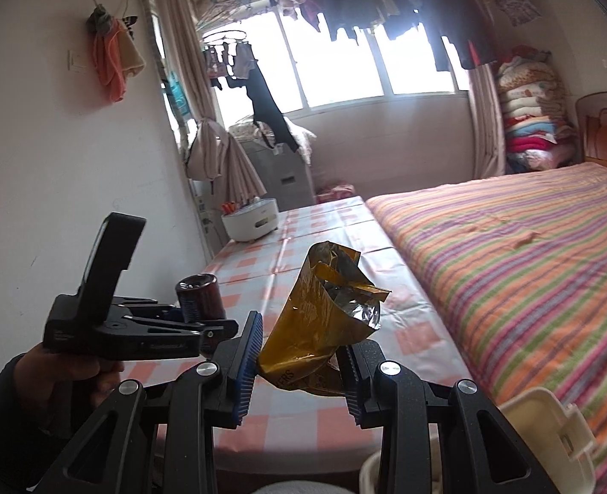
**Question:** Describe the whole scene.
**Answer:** This is a bedroom with a bed under a colourful striped cover on the right and a long table with a checked cloth in the middle. Clothes hang in front of a bright window at the back, and folded bedding is stacked in the corner. In the foreground, a black gripper holds a crumpled gold wrapper, while a hand on the left holds another black device near a dark cylindrical container.

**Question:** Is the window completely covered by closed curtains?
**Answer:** No, the curtains are pulled aside and bright light comes through the window.

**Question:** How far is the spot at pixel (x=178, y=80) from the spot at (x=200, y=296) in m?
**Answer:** About 1.350 m.

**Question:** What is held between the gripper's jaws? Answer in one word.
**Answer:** Bag

